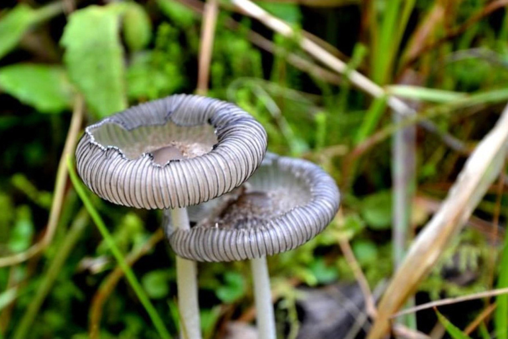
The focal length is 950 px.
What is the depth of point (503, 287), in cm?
17.2
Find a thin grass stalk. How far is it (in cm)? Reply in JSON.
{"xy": [403, 194], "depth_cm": 21.4}
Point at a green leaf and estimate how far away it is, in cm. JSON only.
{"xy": [96, 57], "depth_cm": 20.5}
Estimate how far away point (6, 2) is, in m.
0.23
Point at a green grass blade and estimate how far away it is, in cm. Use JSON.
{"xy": [424, 93], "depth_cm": 21.2}
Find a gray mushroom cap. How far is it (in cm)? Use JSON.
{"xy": [170, 153], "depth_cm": 16.2}
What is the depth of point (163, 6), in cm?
22.3
